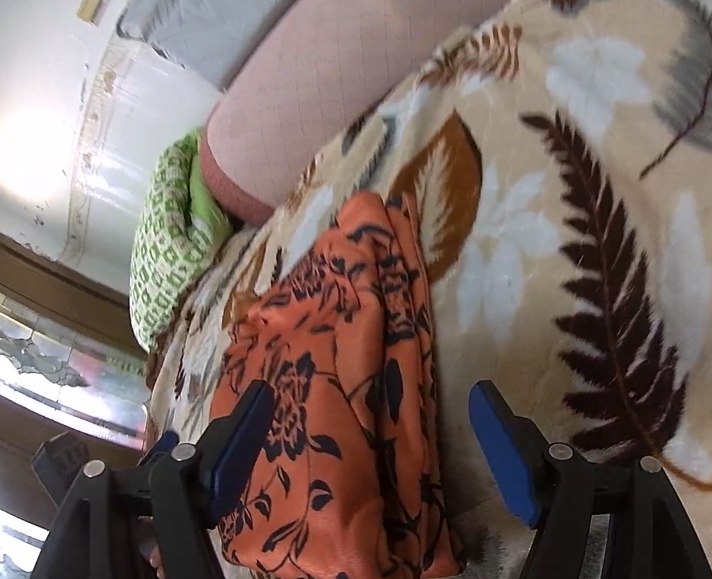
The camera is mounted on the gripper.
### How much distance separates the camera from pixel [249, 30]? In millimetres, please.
Around 457 mm.

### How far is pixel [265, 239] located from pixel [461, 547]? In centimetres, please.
Around 50.4 cm.

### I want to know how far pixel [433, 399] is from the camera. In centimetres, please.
Around 16.8 cm.

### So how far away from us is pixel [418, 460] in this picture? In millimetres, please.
Around 137 mm.

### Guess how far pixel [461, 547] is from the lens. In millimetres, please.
Around 120 mm.

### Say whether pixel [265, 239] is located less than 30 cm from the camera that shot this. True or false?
False.

